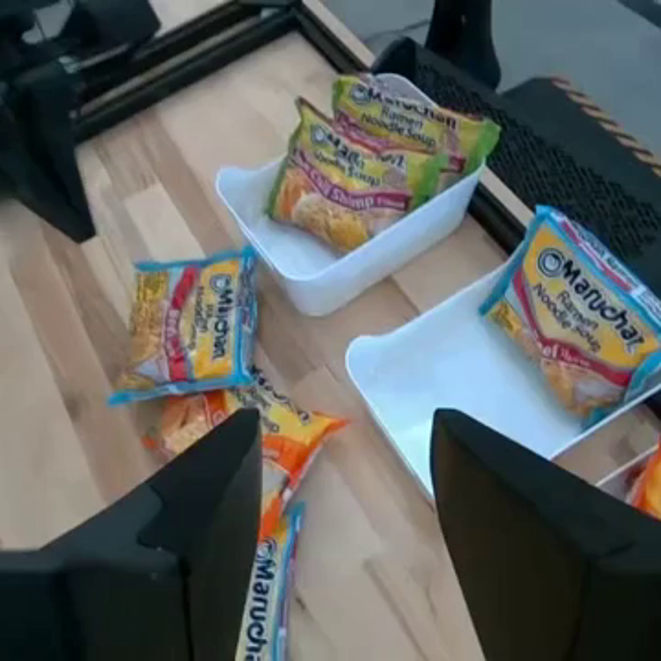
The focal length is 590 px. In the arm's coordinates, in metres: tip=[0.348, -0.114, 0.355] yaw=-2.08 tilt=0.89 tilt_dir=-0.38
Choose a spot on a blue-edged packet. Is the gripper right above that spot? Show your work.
Blue-edged packet: at (586, 335)
Where the gripper would land: (392, 610)
Offset right in the image ≈ 0.148 m
Offset up in the image ≈ 0.165 m
Image right, in the arm's axes = (cos(yaw), sin(yaw)) = (cos(-2.08), sin(-2.08)) = (-0.487, -0.873)
Image up, in the arm's axes = (-sin(yaw), cos(yaw)) = (0.873, -0.487)
Move = offset right × image right + offset up × image up = 0.148 × (-0.487, -0.873) + 0.165 × (0.873, -0.487) = (0.072, -0.210) m
New position = tip + move = (0.348, -0.114) + (0.072, -0.210) = (0.420, -0.324) m
Length of the move = √(0.072² + (-0.210)²) = 0.222 m
Lined up (within 0.02 m)? 0.222 ≥ 0.02, so no
